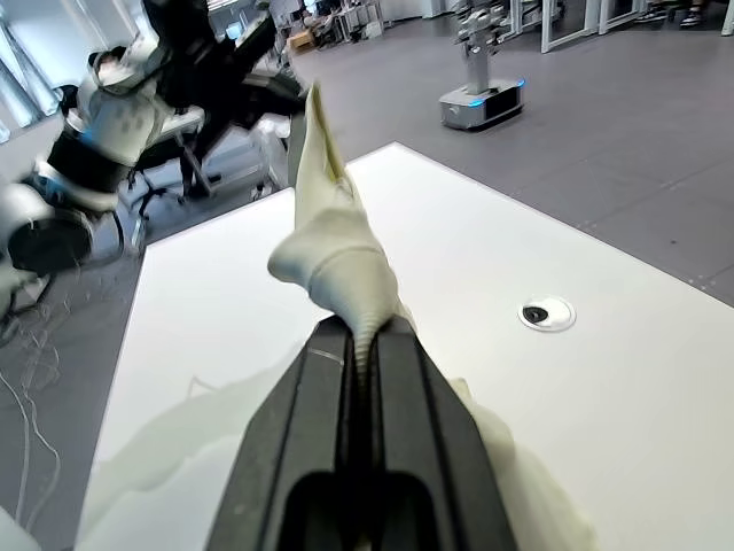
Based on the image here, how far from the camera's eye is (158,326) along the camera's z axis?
1.930 ft

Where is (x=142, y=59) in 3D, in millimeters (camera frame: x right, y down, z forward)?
(-191, -202, 296)

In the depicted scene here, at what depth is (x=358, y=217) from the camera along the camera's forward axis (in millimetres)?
118

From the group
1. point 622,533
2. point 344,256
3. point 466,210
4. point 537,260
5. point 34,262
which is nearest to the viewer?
point 344,256

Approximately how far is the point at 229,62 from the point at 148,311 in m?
0.493

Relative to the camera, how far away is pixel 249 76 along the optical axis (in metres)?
0.301

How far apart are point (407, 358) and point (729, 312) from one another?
44.5 cm

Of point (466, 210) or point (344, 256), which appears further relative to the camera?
point (466, 210)

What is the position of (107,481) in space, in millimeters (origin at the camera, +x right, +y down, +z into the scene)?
(-291, 209, 389)

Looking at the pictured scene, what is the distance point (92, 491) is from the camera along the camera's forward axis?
38.4 centimetres

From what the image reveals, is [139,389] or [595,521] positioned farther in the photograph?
[139,389]

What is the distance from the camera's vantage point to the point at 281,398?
6.5 cm

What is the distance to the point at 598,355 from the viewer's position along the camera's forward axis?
34.9 cm

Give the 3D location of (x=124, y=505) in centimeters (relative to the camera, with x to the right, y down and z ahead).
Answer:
(-25.2, 21.9, 36.1)

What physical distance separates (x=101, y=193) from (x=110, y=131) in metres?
0.062

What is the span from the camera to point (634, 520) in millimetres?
250

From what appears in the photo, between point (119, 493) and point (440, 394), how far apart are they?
0.459 metres

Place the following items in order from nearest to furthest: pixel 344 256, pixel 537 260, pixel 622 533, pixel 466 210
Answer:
1. pixel 344 256
2. pixel 622 533
3. pixel 537 260
4. pixel 466 210

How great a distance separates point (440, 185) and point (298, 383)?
0.681 m

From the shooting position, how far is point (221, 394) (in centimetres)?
44.1

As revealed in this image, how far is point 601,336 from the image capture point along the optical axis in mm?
362

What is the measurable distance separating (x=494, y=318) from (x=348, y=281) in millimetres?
362
